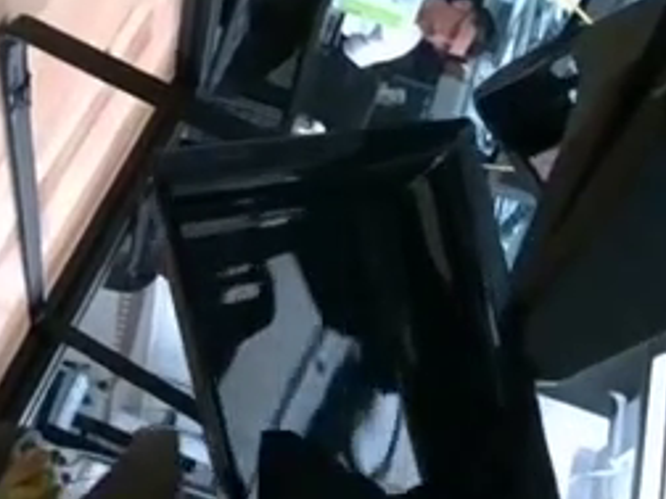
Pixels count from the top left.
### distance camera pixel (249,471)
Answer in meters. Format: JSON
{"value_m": 0.107}

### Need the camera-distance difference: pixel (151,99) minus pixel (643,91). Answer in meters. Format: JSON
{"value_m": 0.144}

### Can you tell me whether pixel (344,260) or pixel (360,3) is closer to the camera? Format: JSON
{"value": "pixel (344,260)"}

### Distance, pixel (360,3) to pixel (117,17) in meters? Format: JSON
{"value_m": 2.206}

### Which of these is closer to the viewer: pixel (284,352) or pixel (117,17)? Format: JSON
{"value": "pixel (284,352)"}

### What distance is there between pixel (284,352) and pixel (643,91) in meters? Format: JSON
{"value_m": 0.073}

